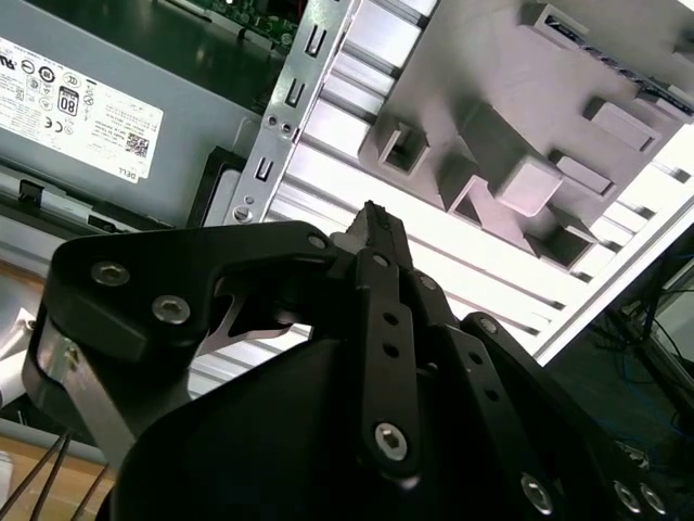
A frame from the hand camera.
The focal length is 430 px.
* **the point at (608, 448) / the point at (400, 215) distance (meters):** 0.32
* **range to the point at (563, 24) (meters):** 0.28
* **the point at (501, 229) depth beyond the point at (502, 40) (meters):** 0.08
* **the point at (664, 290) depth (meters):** 1.25
